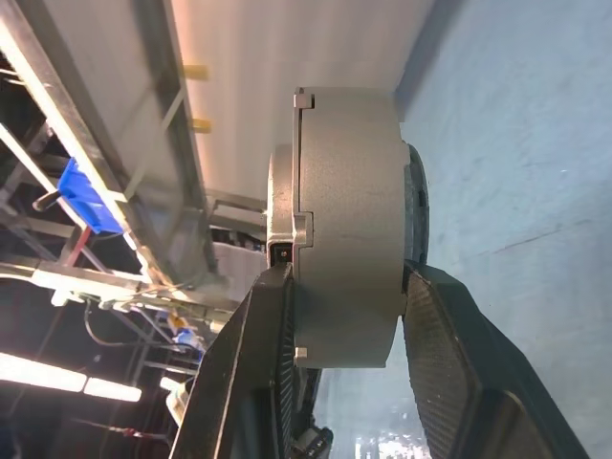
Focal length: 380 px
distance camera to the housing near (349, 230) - 87 mm
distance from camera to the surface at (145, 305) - 858 mm
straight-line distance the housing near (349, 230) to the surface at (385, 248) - 9 mm
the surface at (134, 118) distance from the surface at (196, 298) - 512 mm
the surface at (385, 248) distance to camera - 88 mm
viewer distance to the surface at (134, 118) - 530 mm
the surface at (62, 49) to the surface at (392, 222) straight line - 409 mm
